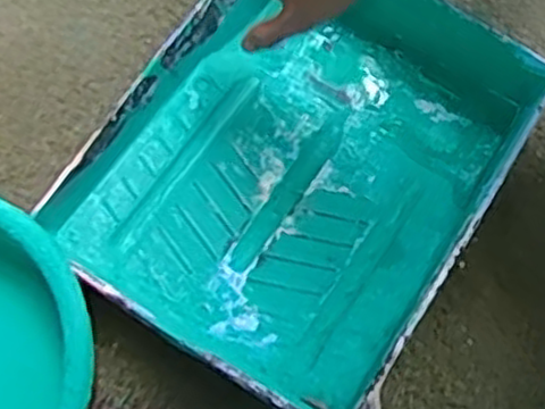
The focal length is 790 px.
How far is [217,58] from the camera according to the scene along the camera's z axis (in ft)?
2.333

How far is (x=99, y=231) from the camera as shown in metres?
0.668

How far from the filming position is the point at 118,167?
0.683 metres

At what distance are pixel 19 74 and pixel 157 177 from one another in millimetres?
179

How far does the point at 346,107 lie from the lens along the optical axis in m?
0.693

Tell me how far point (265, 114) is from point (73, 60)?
19.5 centimetres

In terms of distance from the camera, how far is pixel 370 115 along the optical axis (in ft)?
2.257

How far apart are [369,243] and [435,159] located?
0.097m

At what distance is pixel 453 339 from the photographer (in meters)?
0.637

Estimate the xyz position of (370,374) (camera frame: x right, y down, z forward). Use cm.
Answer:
(7.6, 12.8, 60.5)

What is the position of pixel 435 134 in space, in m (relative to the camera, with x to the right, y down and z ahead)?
(0.143, -0.061, 0.678)

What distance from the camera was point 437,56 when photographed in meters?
0.705

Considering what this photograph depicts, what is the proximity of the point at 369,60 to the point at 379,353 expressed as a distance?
0.872 feet

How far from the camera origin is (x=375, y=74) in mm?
708

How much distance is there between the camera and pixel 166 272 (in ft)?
2.127

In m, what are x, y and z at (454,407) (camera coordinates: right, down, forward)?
(0.144, 0.159, 0.619)

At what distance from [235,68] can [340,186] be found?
0.147m
